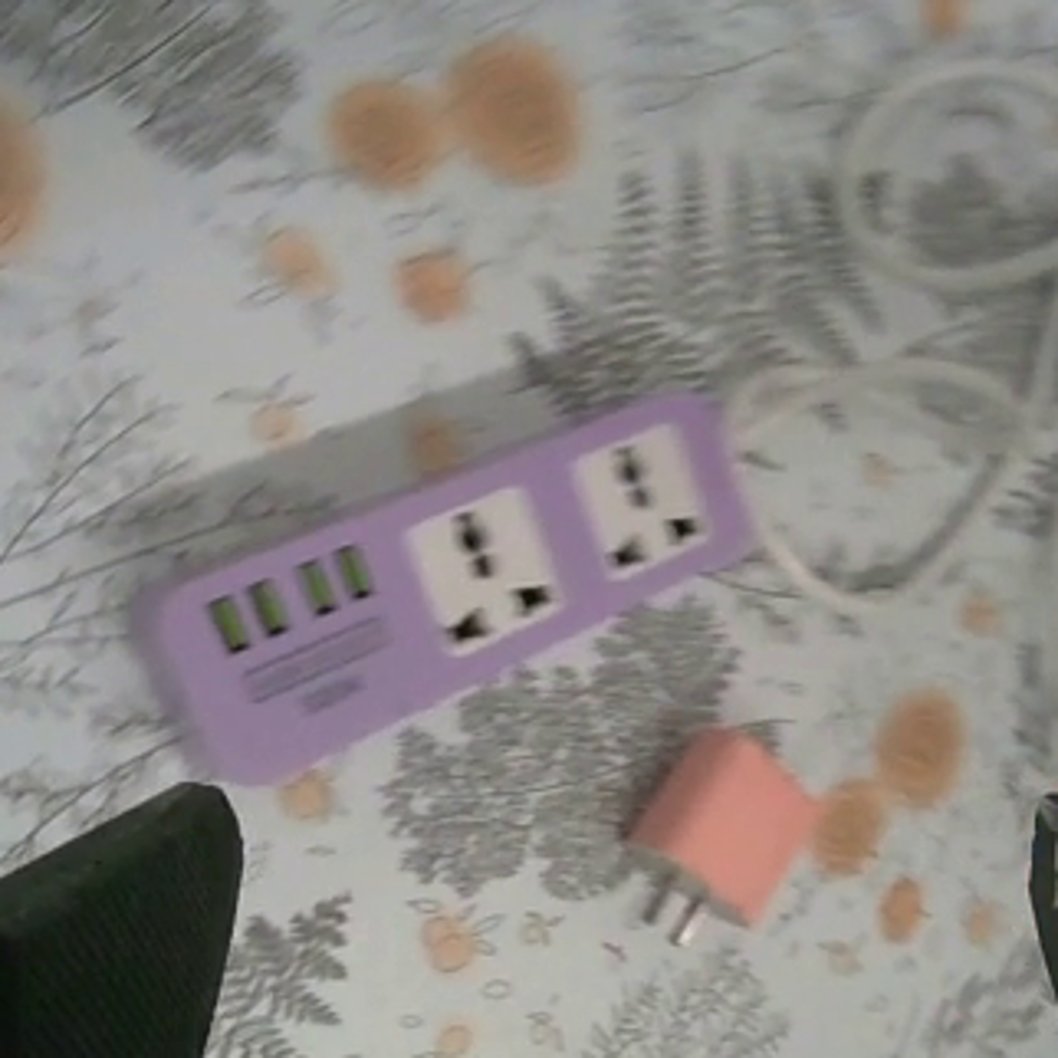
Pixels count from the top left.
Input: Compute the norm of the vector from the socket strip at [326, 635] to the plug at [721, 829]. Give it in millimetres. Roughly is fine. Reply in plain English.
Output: The distance of the socket strip at [326, 635] from the plug at [721, 829] is about 127 mm.
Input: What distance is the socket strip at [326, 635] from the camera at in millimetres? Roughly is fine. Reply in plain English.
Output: In camera coordinates, the socket strip at [326, 635] has a depth of 296 mm.
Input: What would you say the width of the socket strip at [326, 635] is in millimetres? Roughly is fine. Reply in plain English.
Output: The socket strip at [326, 635] has a width of 49 mm.
